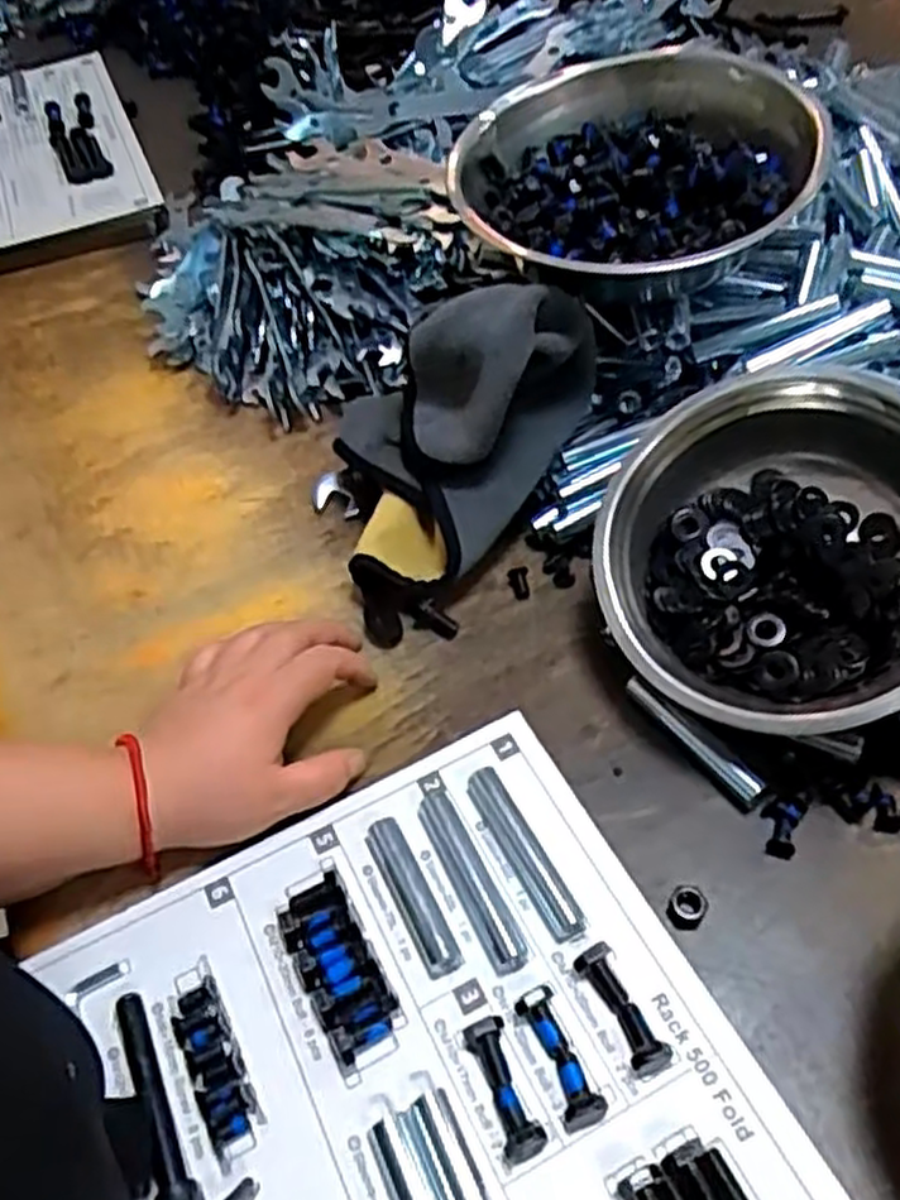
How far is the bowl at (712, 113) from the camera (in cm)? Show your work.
Opposite edges: (450, 202), (830, 130)
Actual span ≈ 23.8 cm
Apparent span = √((830 − 450)² + (202 − 130)²) = 387 px
Focal length ≈ 940 px
Depth = focal length × actual span ÷ apparent span = 940 × 23.8 ÷ 387 = 57.8 cm
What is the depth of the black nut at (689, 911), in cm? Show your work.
Opposite edges: (687, 885), (687, 931)
Actual span ≈ 2.1 cm
Apparent span = 931 − 885 = 46 px
Depth = focal length × actual span ÷ apparent span = 940 × 2.1 ÷ 46 = 42.9 cm
